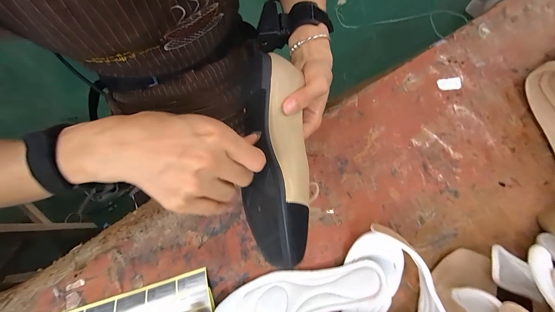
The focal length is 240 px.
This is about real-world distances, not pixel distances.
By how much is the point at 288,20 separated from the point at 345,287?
1.205 feet

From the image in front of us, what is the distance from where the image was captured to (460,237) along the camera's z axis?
0.355 meters

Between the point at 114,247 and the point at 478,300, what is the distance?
48.2cm

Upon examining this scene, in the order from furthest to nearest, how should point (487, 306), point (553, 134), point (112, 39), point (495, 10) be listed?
point (495, 10) > point (553, 134) > point (487, 306) > point (112, 39)

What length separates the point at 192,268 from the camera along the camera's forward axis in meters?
0.345

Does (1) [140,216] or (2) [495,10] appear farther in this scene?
(2) [495,10]

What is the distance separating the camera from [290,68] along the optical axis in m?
0.280

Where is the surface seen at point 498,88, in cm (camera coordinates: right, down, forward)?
(38.1, -11.5, 41.7)

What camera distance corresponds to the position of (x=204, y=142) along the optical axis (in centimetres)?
18.1

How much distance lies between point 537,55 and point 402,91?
10.64 inches

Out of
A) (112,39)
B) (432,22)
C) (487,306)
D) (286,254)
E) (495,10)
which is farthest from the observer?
(432,22)

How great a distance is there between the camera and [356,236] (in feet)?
1.168

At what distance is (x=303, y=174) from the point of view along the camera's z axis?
234 mm

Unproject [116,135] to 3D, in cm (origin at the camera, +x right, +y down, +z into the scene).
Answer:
(-12.8, -1.6, 19.2)

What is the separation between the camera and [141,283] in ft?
1.127

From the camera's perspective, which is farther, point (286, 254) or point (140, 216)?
point (140, 216)

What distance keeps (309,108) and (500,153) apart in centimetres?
33.9

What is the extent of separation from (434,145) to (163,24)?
0.415m

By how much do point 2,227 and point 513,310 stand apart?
3.645ft

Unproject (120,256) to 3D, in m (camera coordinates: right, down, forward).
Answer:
(-0.228, 0.145, 0.351)

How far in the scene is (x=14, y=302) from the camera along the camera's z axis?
332 millimetres

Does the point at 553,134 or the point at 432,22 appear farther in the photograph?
the point at 432,22

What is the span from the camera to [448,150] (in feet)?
1.282
